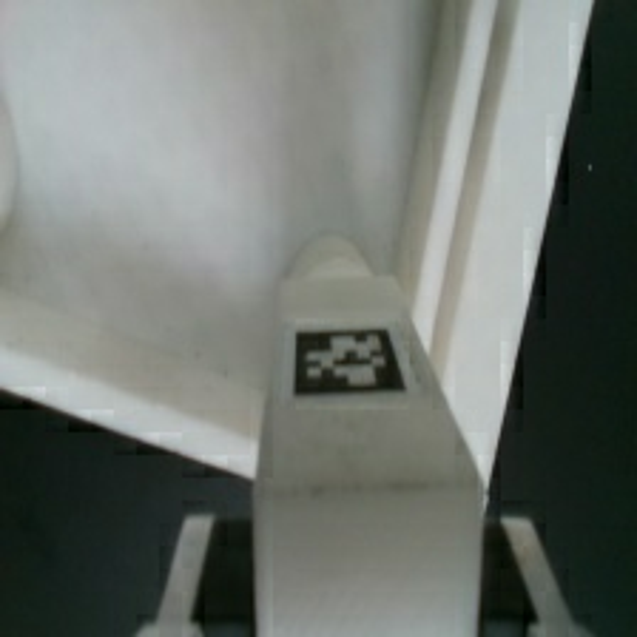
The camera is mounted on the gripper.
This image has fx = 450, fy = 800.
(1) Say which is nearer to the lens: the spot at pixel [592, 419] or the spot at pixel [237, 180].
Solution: spot at pixel [237, 180]
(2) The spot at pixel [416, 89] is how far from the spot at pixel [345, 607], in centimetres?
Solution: 10.7
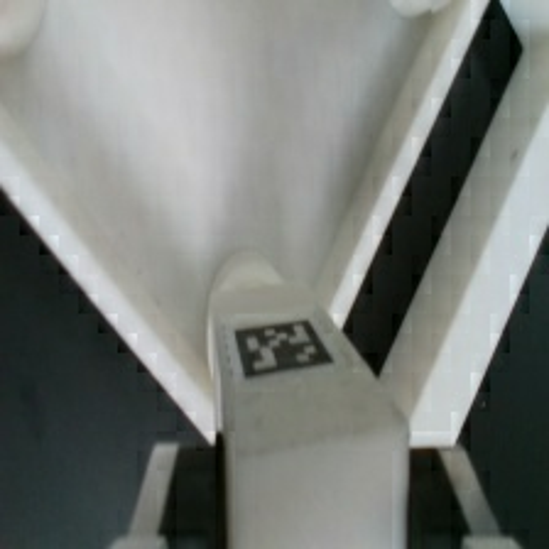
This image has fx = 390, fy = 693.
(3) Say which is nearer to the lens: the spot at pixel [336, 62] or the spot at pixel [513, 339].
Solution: spot at pixel [336, 62]
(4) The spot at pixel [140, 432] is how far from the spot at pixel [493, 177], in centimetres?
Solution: 16.2
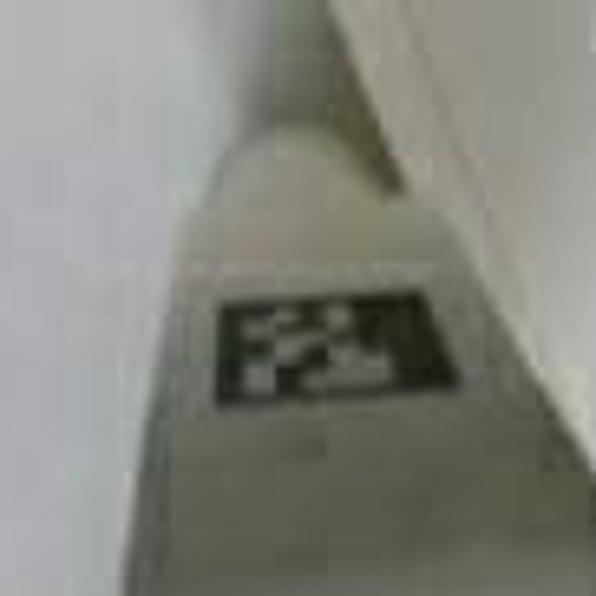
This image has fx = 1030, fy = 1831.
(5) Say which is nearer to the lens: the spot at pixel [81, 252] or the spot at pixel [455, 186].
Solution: spot at pixel [455, 186]
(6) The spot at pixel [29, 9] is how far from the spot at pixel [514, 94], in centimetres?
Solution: 6.8
